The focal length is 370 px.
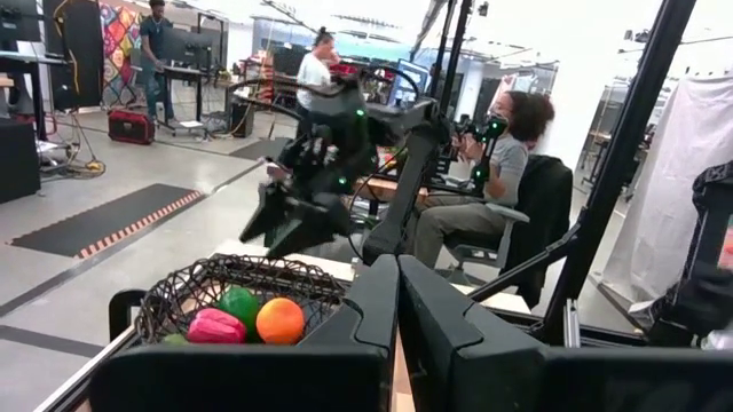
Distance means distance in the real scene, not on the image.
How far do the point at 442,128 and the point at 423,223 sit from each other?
1.387 meters

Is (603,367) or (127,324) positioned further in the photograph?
(127,324)

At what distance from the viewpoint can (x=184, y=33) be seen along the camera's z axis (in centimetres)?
494.4

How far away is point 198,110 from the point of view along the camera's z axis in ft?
17.832

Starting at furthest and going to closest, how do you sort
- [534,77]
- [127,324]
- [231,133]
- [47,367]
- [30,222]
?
[231,133], [534,77], [30,222], [47,367], [127,324]

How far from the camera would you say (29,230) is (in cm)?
243.4

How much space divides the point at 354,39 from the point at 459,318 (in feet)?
18.489

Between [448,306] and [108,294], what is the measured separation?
7.941 feet

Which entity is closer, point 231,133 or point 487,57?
point 487,57

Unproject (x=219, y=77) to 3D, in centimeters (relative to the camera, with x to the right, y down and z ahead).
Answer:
(-215.8, -190.5, 532.4)

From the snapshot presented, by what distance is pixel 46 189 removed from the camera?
304.7 centimetres

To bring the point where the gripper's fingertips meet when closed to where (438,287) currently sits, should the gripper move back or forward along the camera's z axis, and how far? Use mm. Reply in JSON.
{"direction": "back", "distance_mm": 28}

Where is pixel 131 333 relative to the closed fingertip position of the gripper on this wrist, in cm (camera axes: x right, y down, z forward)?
(-38.2, 17.6, 46.5)

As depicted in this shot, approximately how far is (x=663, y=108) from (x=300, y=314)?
3532 millimetres

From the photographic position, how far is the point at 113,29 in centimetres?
464.6

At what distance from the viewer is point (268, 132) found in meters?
6.092

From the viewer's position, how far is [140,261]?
2336 mm

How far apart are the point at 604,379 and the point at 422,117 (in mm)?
516

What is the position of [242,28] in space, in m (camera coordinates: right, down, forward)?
(-1.801, -2.579, 5.239)

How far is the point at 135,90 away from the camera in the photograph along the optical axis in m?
5.021

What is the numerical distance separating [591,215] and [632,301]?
2924 millimetres

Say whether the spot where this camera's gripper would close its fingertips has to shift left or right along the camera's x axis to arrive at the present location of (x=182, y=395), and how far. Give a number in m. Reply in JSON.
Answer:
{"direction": "left", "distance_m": 0.028}

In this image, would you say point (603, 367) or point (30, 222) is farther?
point (30, 222)

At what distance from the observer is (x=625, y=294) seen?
2995 millimetres

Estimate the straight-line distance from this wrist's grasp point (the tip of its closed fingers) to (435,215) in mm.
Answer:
1828

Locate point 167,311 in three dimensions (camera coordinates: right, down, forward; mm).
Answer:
(-310, 159, 568)

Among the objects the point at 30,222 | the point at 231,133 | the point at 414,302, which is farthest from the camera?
the point at 231,133
